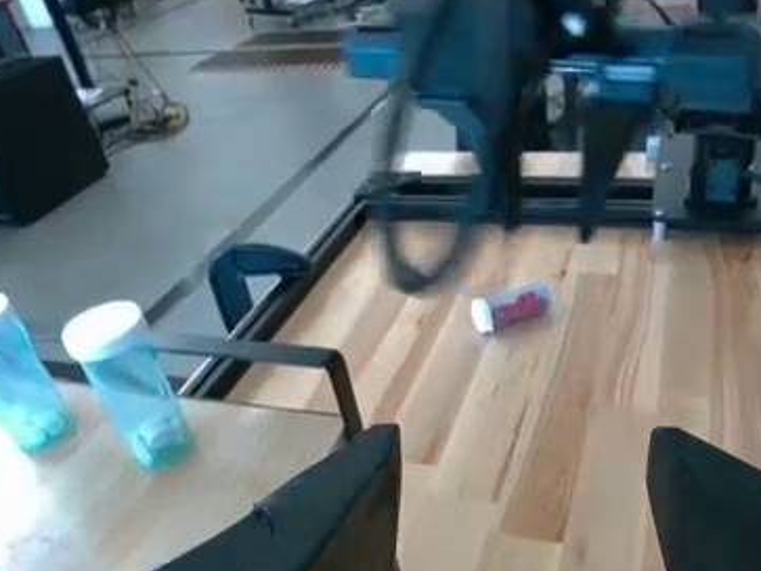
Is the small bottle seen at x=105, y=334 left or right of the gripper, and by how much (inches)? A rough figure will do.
left 5 in

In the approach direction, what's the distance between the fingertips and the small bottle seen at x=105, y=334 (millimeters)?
122 mm

